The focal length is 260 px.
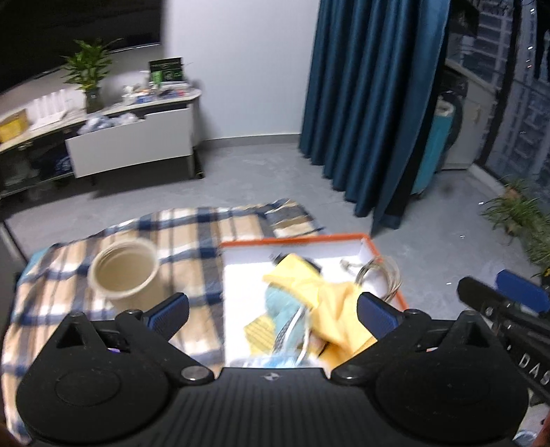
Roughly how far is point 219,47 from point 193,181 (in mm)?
813

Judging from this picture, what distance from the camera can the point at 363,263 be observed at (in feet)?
1.31

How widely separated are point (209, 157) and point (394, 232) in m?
1.14

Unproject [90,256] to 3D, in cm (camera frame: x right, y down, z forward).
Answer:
(-31.4, 5.2, 36.2)

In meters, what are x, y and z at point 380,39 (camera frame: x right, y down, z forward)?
(0.452, -0.797, 0.853)

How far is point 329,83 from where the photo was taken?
1.26 meters

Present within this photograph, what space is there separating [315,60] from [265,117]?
1.688 feet

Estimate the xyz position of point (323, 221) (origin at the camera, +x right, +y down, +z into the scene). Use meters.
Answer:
(0.216, -0.008, 1.162)

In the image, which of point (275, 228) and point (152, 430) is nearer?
point (152, 430)

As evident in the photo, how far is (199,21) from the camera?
109.7 centimetres

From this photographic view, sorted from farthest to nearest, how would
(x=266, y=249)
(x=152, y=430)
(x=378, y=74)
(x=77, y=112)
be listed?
(x=77, y=112) > (x=378, y=74) > (x=266, y=249) > (x=152, y=430)

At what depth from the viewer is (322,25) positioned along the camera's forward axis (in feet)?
3.76

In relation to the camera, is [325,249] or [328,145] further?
[328,145]

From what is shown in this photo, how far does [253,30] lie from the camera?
1228 millimetres

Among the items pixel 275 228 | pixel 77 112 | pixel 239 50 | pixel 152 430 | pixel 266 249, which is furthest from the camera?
pixel 239 50

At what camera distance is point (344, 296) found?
0.29 m

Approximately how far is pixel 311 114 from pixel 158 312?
1.57 metres

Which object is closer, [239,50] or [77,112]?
[77,112]

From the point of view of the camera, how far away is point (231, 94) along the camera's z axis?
1.47 m

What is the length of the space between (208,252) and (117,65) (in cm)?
137.1

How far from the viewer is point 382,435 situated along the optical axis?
1.37 inches

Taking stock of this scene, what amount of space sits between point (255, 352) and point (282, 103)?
163.8 cm

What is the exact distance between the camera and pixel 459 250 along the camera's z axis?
1.10 metres
